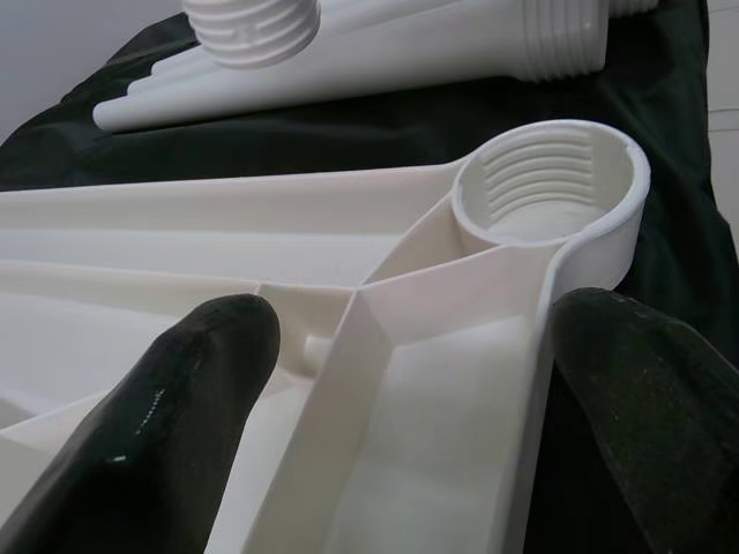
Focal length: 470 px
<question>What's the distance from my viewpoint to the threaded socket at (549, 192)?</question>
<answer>Approximately 15.6 cm</answer>
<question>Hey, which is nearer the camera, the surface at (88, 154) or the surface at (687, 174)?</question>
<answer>The surface at (687, 174)</answer>
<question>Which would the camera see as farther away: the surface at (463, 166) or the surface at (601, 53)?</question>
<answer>The surface at (601, 53)</answer>
